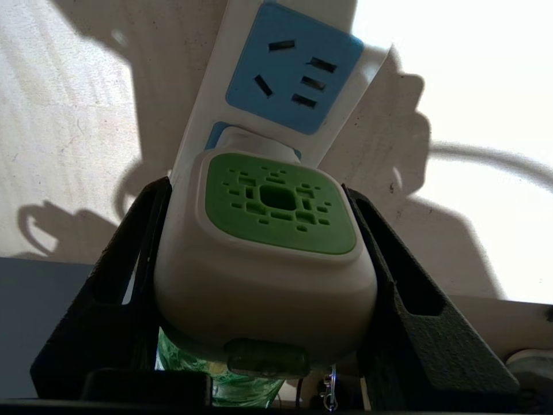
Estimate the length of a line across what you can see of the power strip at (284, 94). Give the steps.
Physical size ≈ 5.0 cm
Endpoints: (206, 69), (348, 116)
Size in pixels = √((348 - 206)² + (116 - 69)²) = 150 px
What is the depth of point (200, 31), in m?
0.140
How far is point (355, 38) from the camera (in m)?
0.112
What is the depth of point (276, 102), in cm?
12.0
